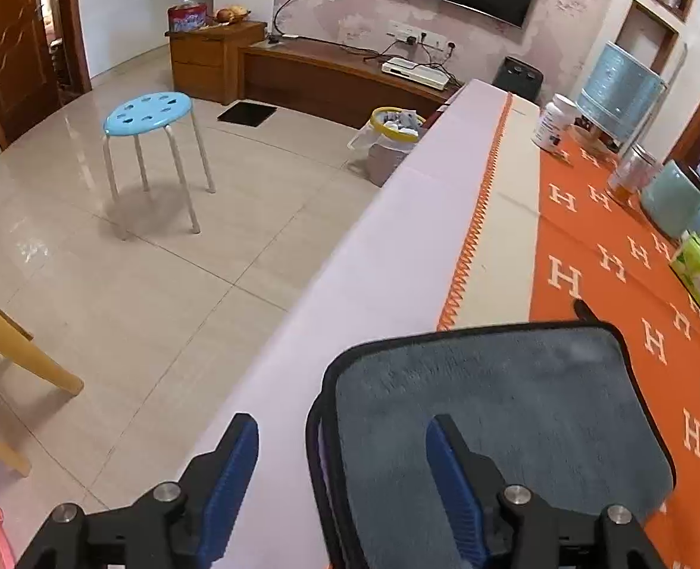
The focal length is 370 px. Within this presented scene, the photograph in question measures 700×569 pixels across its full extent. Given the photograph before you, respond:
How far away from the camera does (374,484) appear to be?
18.1 centimetres

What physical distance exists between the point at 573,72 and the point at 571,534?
213.9 cm

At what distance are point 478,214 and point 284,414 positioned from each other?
28.0 centimetres

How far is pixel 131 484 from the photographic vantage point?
732 mm

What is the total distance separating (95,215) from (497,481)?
5.548 ft

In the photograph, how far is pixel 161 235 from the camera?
49.58 inches

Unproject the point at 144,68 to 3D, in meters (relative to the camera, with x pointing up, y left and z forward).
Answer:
(1.911, 1.695, 2.362)

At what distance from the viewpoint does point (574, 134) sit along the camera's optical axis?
2.037 feet

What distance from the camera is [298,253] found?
1.295 meters

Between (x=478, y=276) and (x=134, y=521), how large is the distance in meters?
0.305

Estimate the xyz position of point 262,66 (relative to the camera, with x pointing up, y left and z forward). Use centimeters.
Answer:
(128.4, 48.5, 182.1)

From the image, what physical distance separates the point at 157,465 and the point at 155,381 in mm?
248

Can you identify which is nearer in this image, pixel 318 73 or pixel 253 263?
pixel 253 263

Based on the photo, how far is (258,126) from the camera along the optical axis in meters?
1.813

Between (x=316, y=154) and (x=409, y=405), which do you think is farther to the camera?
(x=316, y=154)

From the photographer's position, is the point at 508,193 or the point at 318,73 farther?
the point at 318,73

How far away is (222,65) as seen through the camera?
1.742m

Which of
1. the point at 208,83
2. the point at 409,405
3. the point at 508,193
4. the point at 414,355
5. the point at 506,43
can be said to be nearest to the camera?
the point at 409,405

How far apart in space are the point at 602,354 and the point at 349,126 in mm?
1922

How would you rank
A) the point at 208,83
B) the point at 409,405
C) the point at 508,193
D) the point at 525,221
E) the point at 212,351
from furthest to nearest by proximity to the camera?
1. the point at 208,83
2. the point at 212,351
3. the point at 508,193
4. the point at 525,221
5. the point at 409,405

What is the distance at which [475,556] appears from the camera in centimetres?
6.0

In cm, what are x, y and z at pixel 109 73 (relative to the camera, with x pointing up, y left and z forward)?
(187.6, 197.9, 222.6)

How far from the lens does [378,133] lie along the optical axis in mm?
1473
